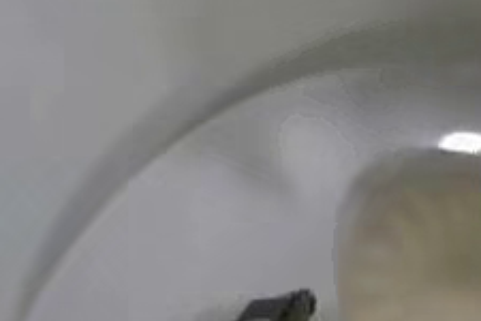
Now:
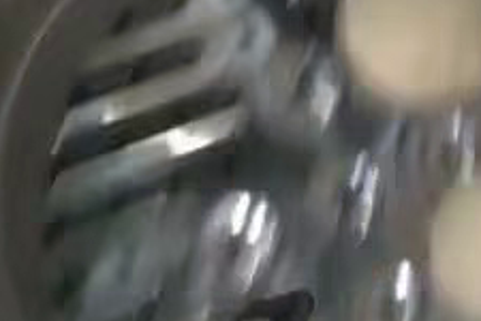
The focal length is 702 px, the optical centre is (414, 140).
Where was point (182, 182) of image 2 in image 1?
out of view
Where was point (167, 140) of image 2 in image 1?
out of view
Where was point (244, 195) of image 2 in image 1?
out of view
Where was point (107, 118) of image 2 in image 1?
out of view
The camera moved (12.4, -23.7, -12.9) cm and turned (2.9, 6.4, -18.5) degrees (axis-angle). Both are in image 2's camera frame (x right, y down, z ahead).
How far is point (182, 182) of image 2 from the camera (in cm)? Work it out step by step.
Match in image 1: out of view, so can't triangulate
Estimated depth ≈ 29.0 cm
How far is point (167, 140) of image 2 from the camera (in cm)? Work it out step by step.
Match in image 1: out of view, so can't triangulate
Estimated depth ≈ 29.0 cm
